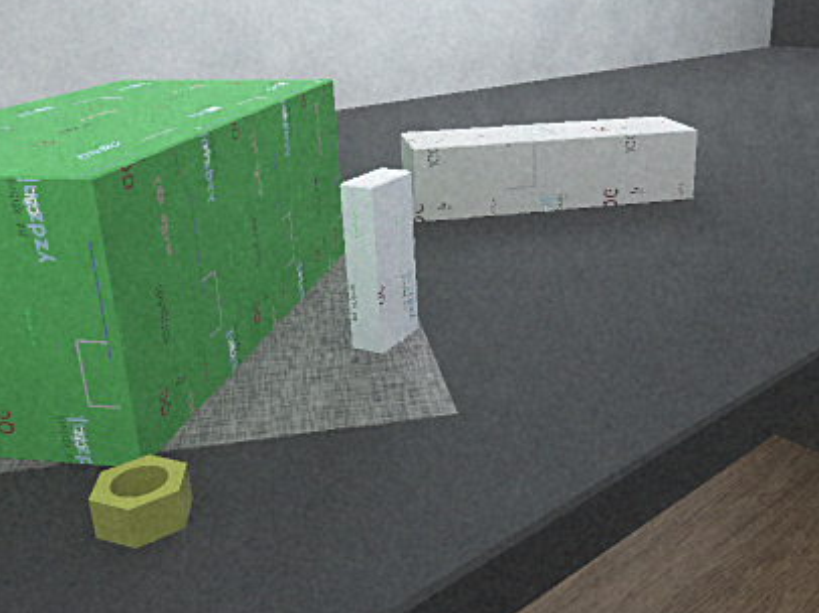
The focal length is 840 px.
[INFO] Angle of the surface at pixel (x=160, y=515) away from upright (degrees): 0
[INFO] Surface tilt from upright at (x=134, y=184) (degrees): 0
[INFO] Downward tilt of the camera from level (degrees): 22
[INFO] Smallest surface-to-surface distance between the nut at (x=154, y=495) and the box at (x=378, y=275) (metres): 0.114
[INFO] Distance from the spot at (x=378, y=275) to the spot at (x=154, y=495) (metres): 0.134
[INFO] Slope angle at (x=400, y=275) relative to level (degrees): 90
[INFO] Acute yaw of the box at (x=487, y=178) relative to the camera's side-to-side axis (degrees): 9
